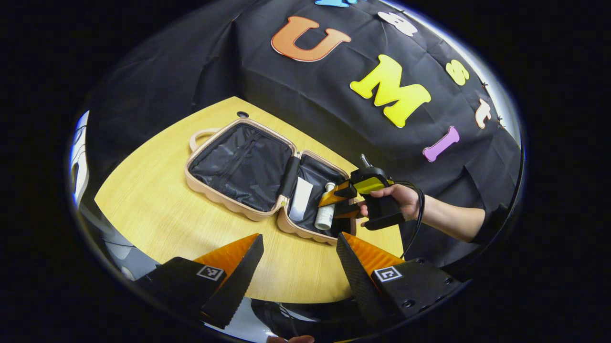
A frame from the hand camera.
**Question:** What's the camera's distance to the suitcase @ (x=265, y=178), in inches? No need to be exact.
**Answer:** 14

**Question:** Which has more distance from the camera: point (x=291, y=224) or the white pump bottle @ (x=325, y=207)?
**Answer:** white pump bottle @ (x=325, y=207)

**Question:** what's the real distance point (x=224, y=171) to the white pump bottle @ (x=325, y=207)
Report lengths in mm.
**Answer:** 271

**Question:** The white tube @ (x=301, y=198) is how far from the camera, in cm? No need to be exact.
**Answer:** 40

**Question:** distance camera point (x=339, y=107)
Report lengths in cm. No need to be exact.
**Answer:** 57

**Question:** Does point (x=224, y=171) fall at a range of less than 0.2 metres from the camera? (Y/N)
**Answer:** N

